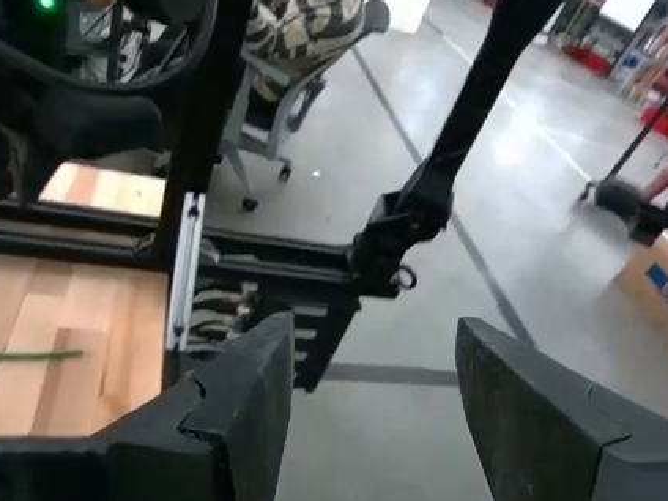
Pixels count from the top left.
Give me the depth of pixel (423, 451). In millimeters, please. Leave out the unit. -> 1535
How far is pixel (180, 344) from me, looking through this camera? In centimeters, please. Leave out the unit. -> 49.4
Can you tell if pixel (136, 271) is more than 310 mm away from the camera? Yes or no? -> Yes.
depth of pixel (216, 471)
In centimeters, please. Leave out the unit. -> 5.8
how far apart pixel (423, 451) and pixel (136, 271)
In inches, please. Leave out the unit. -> 48.9
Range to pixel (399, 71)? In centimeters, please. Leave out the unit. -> 463.9
